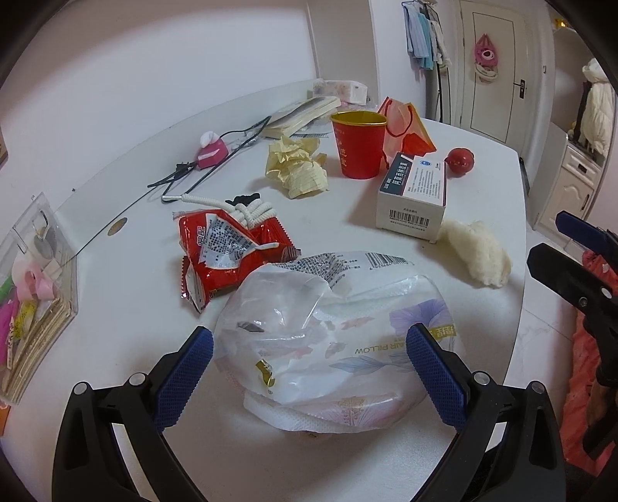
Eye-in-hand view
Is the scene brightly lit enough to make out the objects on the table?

Yes, it's well lit

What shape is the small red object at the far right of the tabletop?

Round, like a ball

Tell me how far into the scene the torn red snack packet located at (228, 251) sits, measured from the camera.

~0.183 m.

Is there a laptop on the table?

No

